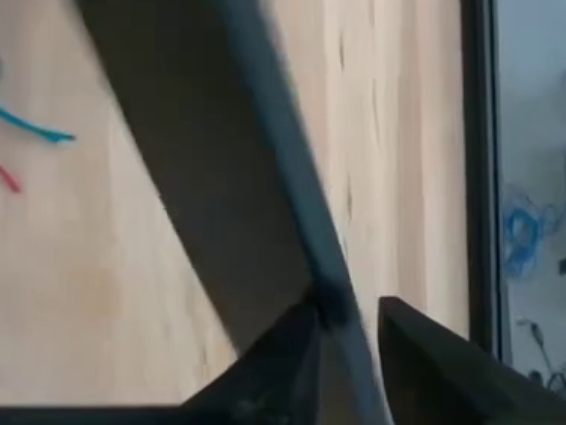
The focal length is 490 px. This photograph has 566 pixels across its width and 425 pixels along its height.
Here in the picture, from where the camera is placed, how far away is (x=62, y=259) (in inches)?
8.30

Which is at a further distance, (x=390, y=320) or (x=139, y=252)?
(x=139, y=252)

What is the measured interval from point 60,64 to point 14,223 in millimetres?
71

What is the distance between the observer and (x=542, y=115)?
2082 millimetres

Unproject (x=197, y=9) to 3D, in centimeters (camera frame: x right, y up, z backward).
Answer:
(-1.4, 3.3, -8.2)

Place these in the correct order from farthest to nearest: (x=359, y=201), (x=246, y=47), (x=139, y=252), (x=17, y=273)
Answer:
(x=359, y=201) → (x=139, y=252) → (x=17, y=273) → (x=246, y=47)

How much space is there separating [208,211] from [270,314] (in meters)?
0.03

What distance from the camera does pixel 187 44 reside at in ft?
0.29

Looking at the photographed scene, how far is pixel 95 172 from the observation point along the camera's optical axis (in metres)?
0.22

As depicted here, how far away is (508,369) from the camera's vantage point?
0.07 m

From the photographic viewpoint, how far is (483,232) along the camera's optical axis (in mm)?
370

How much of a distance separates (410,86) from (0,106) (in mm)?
254

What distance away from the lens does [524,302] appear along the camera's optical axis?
1.95m

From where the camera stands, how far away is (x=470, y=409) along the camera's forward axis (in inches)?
2.33

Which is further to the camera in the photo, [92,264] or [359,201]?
[359,201]

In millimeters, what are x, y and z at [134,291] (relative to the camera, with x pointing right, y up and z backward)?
(-69, -37, -227)

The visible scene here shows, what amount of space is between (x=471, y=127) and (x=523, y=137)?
1829 mm

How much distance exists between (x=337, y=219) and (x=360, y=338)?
199 millimetres

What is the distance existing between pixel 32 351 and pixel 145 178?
0.09 meters

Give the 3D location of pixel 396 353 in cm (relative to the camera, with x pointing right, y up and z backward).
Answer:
(2.1, -2.6, -8.7)

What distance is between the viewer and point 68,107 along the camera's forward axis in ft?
0.71

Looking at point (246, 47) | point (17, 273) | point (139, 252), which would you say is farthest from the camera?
point (139, 252)

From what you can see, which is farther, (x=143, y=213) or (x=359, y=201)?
(x=359, y=201)
